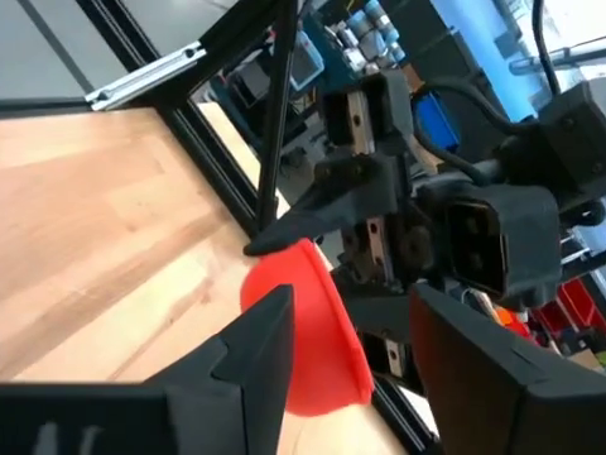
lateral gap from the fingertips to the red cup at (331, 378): 0.3 cm left.
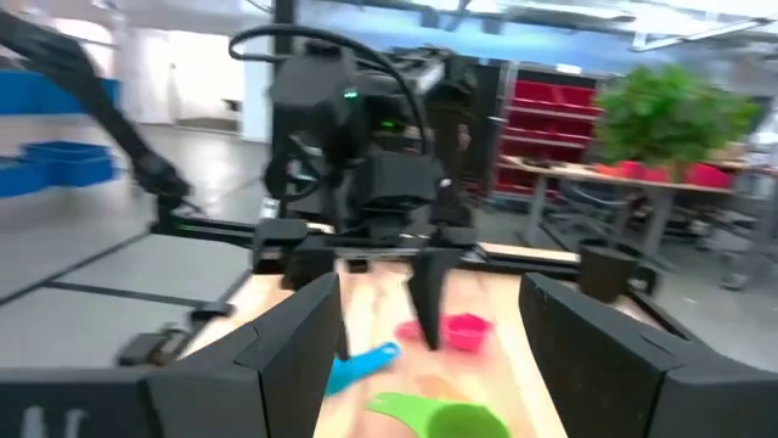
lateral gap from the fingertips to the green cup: 3.4 cm right.
